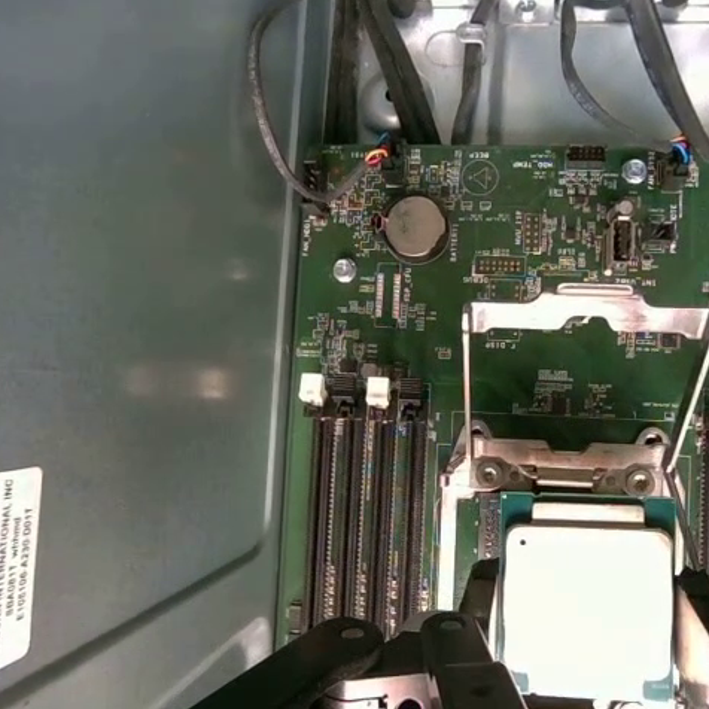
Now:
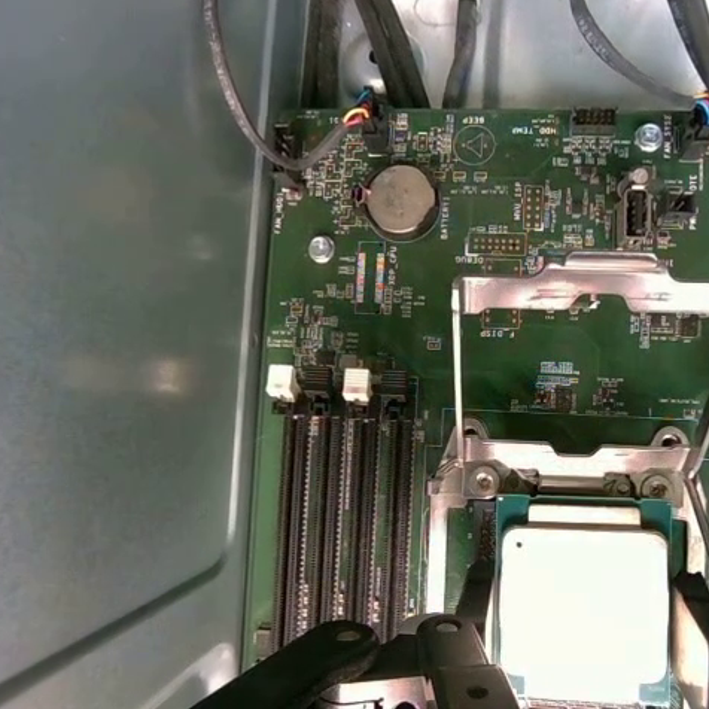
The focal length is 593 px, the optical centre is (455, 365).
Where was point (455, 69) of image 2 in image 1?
[462, 107]
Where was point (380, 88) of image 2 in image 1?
[395, 124]
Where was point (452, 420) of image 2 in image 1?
[461, 421]
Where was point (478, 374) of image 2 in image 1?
[484, 381]
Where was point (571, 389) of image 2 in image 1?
[565, 394]
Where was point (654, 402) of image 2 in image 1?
[638, 406]
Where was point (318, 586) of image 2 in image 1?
[342, 567]
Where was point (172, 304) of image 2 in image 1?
[222, 323]
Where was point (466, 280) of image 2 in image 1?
[474, 305]
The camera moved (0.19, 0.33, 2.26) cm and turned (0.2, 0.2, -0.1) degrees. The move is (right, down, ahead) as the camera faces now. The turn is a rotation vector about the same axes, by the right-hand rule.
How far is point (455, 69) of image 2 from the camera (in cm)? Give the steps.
Same point in image 1: (462, 107)
Lens distortion: small
With the camera's turn undone = (462, 107) rotated by (-0.2, -0.2, 0.1) degrees = (460, 109)
Disparity in y = 109 - 69 = 40 px
Pixels from centre = 109 - 365 = -256 px
Depth = (focal length · move down - pixels from centre · move ahead) / disparity = (593 · 0.33 - (-256) · 2.26) / 40 = (195.69 - (-578.56)) / 40 = 774.25 / 40 = 19.4 cm
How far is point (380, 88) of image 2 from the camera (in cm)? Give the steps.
Same point in image 1: (395, 124)
Lens distortion: small
With the camera's turn undone = (395, 124) rotated by (-0.2, -0.2, 0.1) degrees = (393, 126)
Disparity in y = 126 - 88 = 38 px
Pixels from centre = 126 - 365 = -239 px
Depth = (focal length · move down - pixels from centre · move ahead) / disparity = (593 · 0.33 - (-239) · 2.26) / 38 = (195.69 - (-540.14)) / 38 = 735.83 / 38 = 19.4 cm
